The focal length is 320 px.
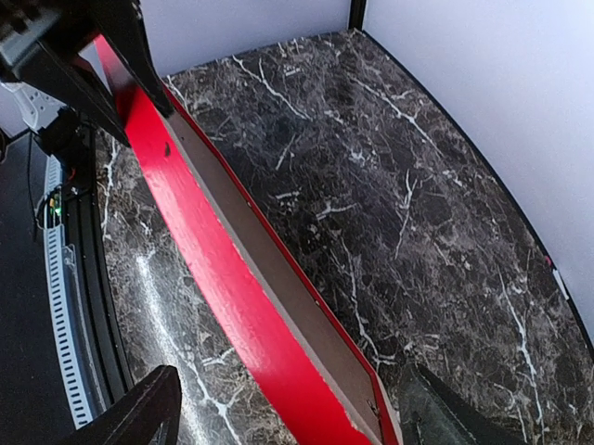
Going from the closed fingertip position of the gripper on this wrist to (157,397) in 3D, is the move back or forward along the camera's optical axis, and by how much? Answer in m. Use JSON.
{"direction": "back", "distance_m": 0.019}

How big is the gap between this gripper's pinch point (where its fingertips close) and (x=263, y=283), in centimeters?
3.6

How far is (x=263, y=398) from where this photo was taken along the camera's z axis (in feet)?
1.220

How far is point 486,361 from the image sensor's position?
38.1 cm

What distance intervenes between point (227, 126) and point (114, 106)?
0.438m

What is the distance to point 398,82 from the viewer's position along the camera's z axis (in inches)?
24.95

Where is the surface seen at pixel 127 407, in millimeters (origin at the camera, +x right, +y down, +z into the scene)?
(-41, 46, 64)

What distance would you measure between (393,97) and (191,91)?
0.429 m

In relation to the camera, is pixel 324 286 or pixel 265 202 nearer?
pixel 324 286

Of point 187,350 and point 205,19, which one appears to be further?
point 205,19

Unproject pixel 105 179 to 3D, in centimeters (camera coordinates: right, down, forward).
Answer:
(-34.4, -8.2, 52.6)

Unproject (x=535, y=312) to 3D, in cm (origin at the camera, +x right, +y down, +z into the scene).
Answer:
(41.3, 15.0, 40.7)

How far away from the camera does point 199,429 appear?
350mm

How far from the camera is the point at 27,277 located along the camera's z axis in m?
0.435

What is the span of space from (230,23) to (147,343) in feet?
2.292

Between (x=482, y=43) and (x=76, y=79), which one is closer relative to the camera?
(x=76, y=79)

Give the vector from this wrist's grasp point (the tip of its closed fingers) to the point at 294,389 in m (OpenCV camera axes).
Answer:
(0.002, 0.003, 0.001)

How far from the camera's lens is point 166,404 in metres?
0.080

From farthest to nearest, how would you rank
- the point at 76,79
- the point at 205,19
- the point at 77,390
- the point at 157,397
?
1. the point at 205,19
2. the point at 77,390
3. the point at 76,79
4. the point at 157,397

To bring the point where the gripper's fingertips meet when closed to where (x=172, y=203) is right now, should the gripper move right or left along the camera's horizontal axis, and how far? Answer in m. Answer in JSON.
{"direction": "left", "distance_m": 0.048}

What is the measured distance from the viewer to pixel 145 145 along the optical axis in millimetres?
139

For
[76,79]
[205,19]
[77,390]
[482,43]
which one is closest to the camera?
[76,79]

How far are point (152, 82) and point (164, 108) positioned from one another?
16 millimetres

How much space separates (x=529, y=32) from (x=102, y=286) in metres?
0.798

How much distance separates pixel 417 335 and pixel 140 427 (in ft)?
1.375

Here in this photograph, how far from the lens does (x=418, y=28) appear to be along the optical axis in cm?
57.8

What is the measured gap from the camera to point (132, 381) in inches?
14.74
